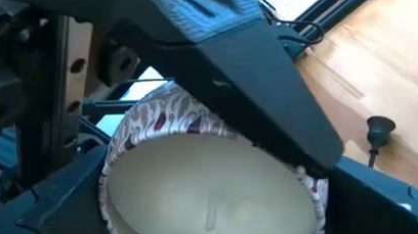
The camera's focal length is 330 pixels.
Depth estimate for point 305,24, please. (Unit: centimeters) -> 65.3
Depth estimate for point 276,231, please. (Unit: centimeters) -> 9.9
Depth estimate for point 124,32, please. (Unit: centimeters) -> 7.5
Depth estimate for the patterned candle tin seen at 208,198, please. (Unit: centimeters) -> 10.0
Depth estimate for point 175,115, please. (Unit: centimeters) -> 8.0
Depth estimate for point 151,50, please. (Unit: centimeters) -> 7.5
